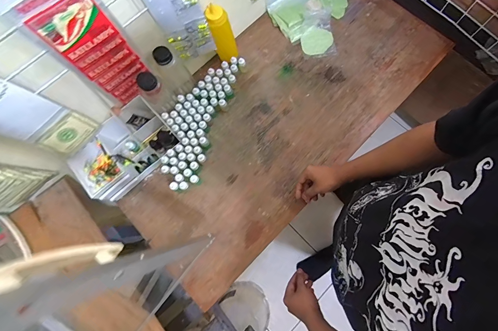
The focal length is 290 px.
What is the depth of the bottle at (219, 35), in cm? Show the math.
Edges: (210, 3), (229, 60)
Real size ≈ 16.1 cm
Apparent size = √((229 - 210)² + (60 - 3)²) = 60 px
Distance from the camera = focal length × real size / apparent size = 290 × 16.1 / 60 = 77.8 cm
